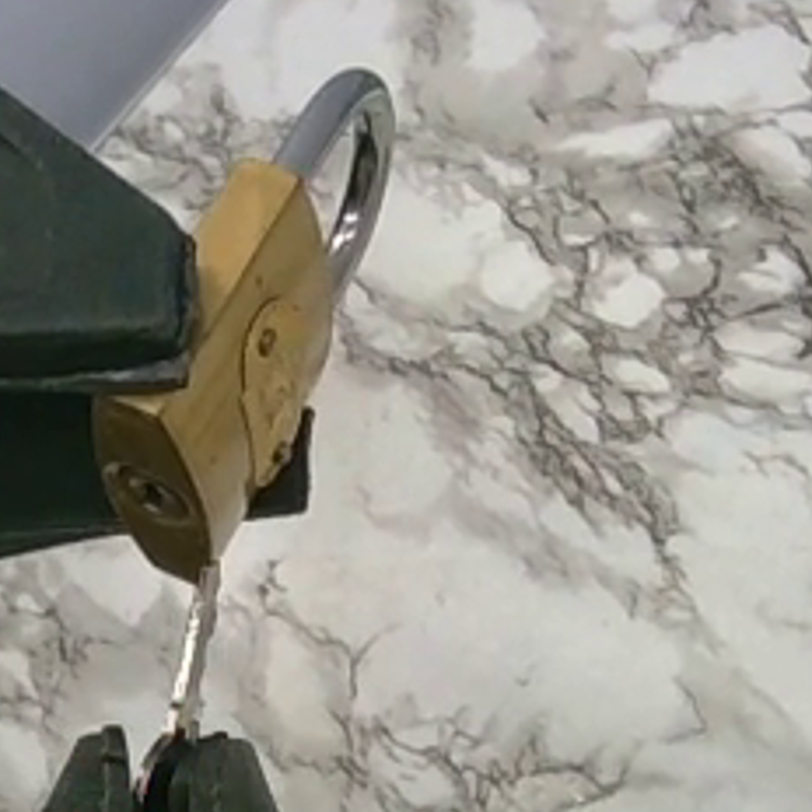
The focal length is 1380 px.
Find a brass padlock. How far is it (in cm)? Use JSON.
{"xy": [194, 453], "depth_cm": 13.4}
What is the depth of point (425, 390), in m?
0.473
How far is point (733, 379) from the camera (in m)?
0.415
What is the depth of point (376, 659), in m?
0.431
